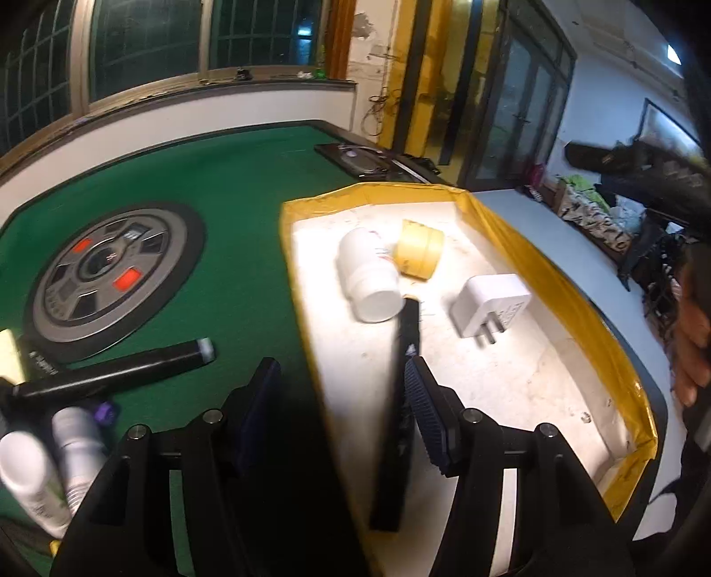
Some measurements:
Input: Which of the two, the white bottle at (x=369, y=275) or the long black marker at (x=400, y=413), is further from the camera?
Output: the white bottle
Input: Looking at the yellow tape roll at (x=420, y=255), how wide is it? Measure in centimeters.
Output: approximately 3.4 cm
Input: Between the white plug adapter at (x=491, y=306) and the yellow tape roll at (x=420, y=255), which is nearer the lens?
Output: the white plug adapter
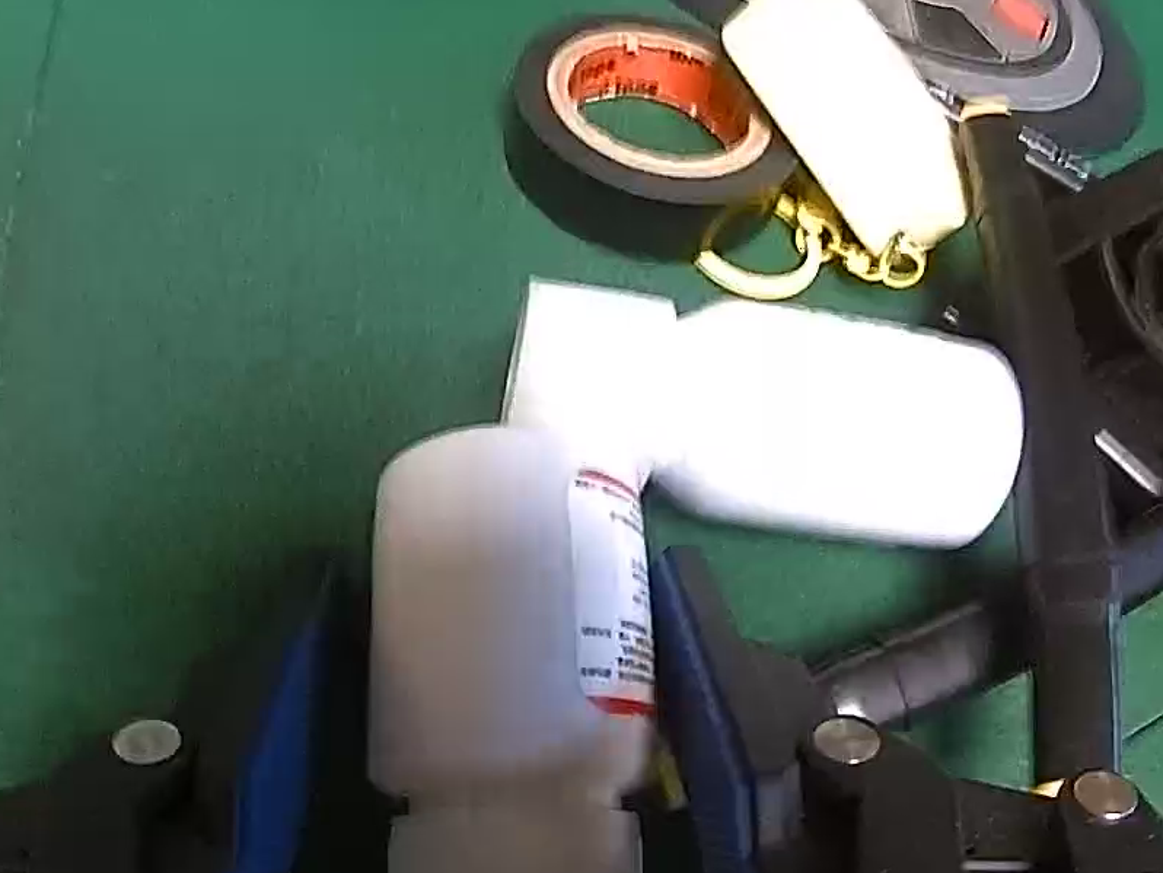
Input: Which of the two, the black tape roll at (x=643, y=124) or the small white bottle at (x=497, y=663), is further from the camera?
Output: the black tape roll
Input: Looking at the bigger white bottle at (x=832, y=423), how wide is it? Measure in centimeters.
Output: approximately 3.3 cm
